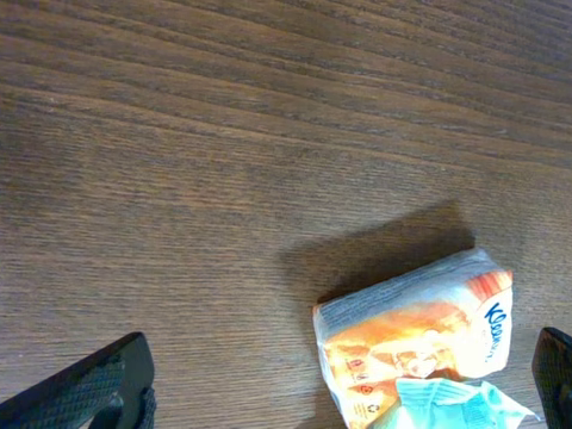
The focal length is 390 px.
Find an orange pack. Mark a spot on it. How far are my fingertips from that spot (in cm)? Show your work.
Where the fingertips would meet: pixel (340, 352), depth ≈ 9.5 cm
Orange pack: pixel (422, 327), depth ≈ 13.7 cm
Ahead = object depth - fingertip depth = 13.7 - 9.5 = 4.2 cm
Right of the fingertips ≈ 2.8 cm
Down from the fingertips ≈ 0.6 cm
Total distance = √(ahead² + right² + down²) = √(4.2² + 2.8² + 0.6²) = 5.1 cm
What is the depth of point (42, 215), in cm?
11.7
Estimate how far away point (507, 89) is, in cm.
14.7
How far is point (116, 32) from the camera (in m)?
0.11
